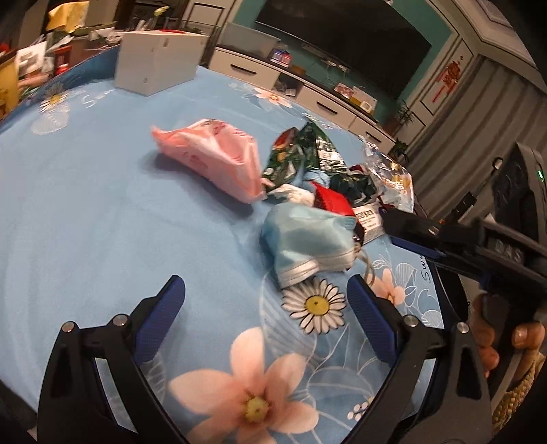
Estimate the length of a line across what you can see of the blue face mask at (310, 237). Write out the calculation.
True size ~ 5.5 cm
Edges: (301, 204), (321, 272)
Size in the image = sqrt((321 - 301)**2 + (272 - 204)**2) = 71 px
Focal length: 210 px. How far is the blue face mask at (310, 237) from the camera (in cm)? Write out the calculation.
Depth = focal length * true size / size in the image = 210 * 5.5 / 71 = 16.3 cm
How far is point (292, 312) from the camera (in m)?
0.163
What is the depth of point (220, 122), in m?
0.189
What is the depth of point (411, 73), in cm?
144.0
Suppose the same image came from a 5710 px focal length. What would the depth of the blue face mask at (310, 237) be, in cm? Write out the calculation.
Depth = focal length * true size / size in the image = 5710 * 5.5 / 71 = 442.3 cm
